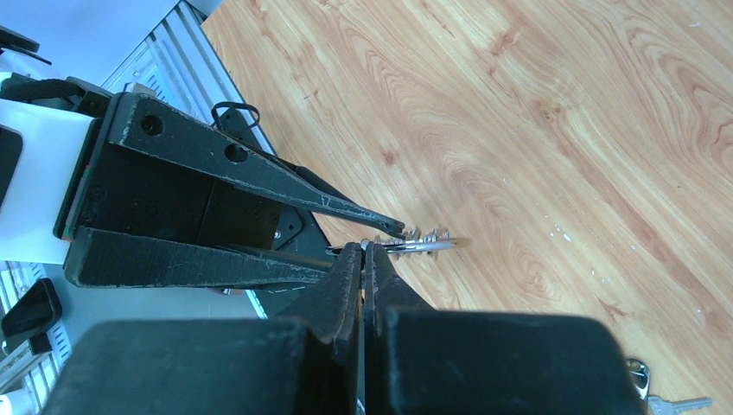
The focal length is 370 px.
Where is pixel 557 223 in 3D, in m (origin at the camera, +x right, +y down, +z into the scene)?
(0.188, 0.018, 0.357)

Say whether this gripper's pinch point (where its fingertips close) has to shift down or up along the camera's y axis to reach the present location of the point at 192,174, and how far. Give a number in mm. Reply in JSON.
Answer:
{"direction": "up", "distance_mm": 31}

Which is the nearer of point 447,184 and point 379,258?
point 379,258

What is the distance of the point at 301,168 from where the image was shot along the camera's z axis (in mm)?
220

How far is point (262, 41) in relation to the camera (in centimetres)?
50.0

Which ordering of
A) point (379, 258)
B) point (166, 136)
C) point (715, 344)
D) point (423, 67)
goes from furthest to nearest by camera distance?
point (423, 67), point (715, 344), point (166, 136), point (379, 258)

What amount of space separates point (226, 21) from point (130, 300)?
43.1cm

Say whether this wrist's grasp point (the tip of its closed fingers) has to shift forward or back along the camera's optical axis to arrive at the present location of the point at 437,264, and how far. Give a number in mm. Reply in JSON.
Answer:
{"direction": "forward", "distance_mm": 246}

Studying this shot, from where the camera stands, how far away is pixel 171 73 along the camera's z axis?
1.809 ft

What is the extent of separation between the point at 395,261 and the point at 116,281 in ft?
1.008

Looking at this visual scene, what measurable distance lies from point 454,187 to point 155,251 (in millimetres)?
311

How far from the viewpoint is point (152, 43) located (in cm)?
57.1

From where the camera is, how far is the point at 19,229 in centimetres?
13.0

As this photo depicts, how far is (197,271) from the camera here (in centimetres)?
14.9

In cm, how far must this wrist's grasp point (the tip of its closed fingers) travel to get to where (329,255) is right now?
29.2

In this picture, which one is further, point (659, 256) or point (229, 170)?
point (659, 256)

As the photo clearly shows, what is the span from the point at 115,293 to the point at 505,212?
56.4cm

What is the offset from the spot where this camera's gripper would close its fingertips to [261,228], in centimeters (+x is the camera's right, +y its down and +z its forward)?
(-4.9, -0.5, 5.2)

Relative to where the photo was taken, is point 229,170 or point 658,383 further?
point 658,383

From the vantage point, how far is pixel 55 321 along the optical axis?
0.591 metres

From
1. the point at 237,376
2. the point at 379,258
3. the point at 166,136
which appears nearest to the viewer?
the point at 237,376

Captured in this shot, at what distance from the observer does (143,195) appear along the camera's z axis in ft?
0.481

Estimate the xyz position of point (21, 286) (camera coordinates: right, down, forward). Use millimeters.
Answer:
(-590, 140, 634)

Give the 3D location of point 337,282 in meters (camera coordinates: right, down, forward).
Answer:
(-0.007, 0.020, 0.099)

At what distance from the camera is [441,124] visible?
40.5cm

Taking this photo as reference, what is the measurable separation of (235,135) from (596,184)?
0.422 meters

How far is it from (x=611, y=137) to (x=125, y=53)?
67.9cm
